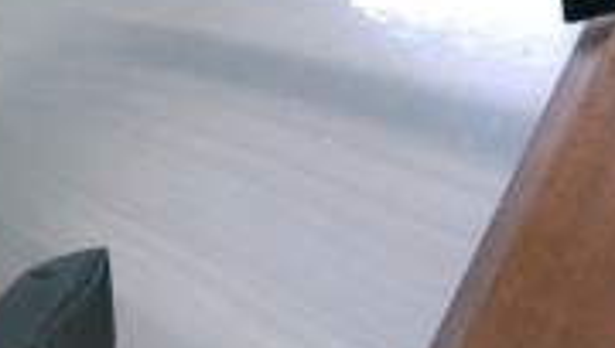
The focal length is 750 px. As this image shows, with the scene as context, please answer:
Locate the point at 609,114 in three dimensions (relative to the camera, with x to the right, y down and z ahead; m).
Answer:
(0.032, -0.006, 0.081)

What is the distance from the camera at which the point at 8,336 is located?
76 millimetres

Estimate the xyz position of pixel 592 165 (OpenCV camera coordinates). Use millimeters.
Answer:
(30, -1, 80)

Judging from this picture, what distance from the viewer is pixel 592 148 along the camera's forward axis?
8.1 cm

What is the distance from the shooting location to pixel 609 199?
7.8 cm

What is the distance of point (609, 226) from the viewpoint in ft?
0.252

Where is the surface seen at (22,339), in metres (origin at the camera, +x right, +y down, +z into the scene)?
(-0.030, 0.017, 0.076)

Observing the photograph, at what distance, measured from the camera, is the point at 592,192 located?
7.9cm

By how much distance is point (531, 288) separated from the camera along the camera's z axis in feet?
0.256

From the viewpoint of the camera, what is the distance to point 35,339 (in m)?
0.076

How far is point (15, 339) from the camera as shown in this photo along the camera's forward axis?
0.076 meters

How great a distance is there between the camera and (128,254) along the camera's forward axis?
0.220 metres
